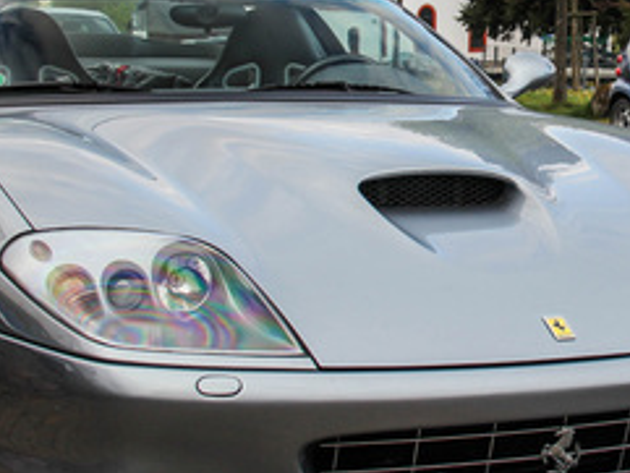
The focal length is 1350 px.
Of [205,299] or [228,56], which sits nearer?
[205,299]

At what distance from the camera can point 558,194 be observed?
2.95 meters

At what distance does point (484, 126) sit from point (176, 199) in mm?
1034

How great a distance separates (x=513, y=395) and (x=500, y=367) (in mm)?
62

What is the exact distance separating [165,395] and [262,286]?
0.94ft

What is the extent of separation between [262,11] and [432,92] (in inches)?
23.5

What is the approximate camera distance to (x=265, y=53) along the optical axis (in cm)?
402

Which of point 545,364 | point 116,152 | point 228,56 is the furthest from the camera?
point 228,56

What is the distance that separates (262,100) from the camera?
362cm

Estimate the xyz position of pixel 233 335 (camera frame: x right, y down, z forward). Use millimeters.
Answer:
(-138, 172, 2432)

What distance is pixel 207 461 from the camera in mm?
2358

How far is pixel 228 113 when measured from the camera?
3.38 metres

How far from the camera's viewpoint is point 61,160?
2952 millimetres

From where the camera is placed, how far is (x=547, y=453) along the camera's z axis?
8.20 feet

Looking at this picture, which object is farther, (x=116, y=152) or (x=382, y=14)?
(x=382, y=14)

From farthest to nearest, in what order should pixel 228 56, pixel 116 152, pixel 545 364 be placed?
pixel 228 56
pixel 116 152
pixel 545 364

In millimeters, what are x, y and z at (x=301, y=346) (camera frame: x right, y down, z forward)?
(-20, 191, 2420)

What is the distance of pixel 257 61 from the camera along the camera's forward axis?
4.00 m

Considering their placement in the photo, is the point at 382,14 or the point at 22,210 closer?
the point at 22,210

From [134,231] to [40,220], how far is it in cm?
19

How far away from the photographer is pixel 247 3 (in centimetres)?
419

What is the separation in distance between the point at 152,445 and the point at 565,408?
28.4 inches

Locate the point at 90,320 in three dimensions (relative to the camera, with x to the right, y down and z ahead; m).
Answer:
(-0.38, 0.14, 2.44)
